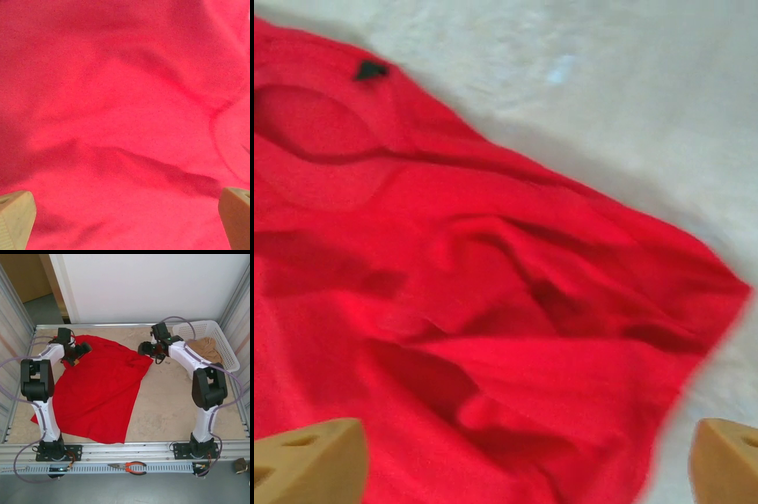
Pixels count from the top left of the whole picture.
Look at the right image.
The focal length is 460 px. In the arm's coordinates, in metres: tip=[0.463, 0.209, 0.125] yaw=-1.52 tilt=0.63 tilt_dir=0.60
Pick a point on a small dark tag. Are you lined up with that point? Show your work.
Small dark tag: at (369, 70)
Spot straight below the gripper: (622, 369)
Error right in the picture ≈ -0.131 m
Error up in the picture ≈ 0.153 m
Picture right, in the arm's axes = (cos(yaw), sin(yaw)) = (cos(-1.52), sin(-1.52)) = (0.051, -0.999)
Picture up, in the arm's axes = (-sin(yaw), cos(yaw)) = (0.999, 0.051)
Move = error right × picture right + error up × picture up = -0.131 × (0.051, -0.999) + 0.153 × (0.999, 0.051) = (0.146, 0.139) m
Goal = tip + move = (0.463, 0.209) + (0.146, 0.139) = (0.609, 0.348) m
Distance to move = √(0.146² + 0.139²) = 0.202 m
Lined up (within 0.02 m)? 0.202 ≥ 0.02, so no
